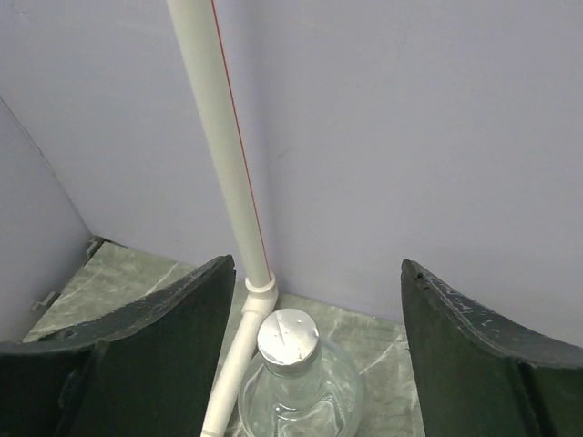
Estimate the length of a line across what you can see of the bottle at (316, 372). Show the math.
True size ≈ 8.4 cm
Edges: (246, 372), (357, 372)
Apparent size = 357 − 246 = 111 px
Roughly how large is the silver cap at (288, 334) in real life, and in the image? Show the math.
True size ≈ 3.4 cm
Edges: (288, 309), (288, 375)
Apparent size = 375 − 309 = 66 px
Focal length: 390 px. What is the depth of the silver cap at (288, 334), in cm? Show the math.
Depth = focal length × true size ÷ apparent size = 390 × 3.4 ÷ 66 = 20.1 cm
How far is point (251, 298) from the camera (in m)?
0.452
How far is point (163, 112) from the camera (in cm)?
34.3
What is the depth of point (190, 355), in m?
0.104
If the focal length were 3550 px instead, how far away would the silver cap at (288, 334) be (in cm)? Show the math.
Depth = focal length × true size ÷ apparent size = 3550 × 3.4 ÷ 66 = 182.9 cm
